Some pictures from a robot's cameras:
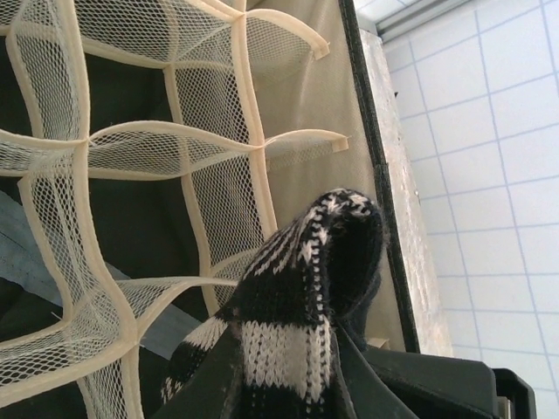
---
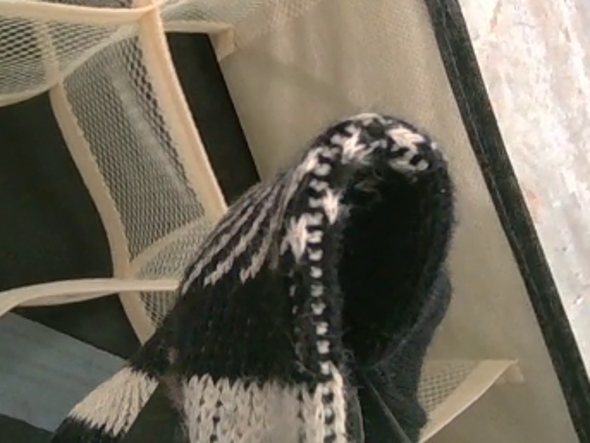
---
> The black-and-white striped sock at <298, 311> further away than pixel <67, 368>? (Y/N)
N
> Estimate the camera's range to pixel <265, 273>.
It's about 6.6 cm away.
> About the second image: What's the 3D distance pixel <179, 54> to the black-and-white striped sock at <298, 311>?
Straight line: 20.3 cm.
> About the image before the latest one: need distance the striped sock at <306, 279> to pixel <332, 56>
Roughly 19.0 cm in a straight line.
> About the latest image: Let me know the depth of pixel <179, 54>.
24.7 cm, roughly.
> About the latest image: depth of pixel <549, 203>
Somewhere near 41.4 cm.
